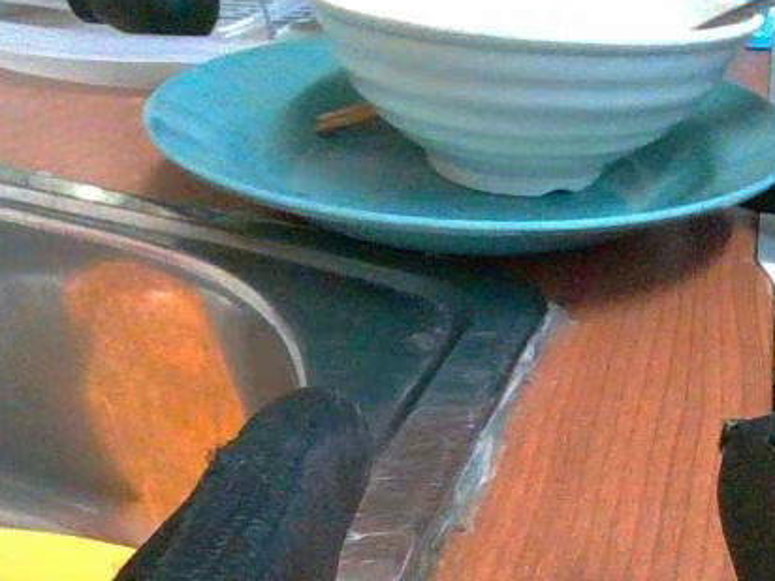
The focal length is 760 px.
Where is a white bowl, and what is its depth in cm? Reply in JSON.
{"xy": [527, 70], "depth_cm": 21.7}
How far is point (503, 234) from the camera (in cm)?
21.1
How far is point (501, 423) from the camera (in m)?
0.188
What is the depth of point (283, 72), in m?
0.328
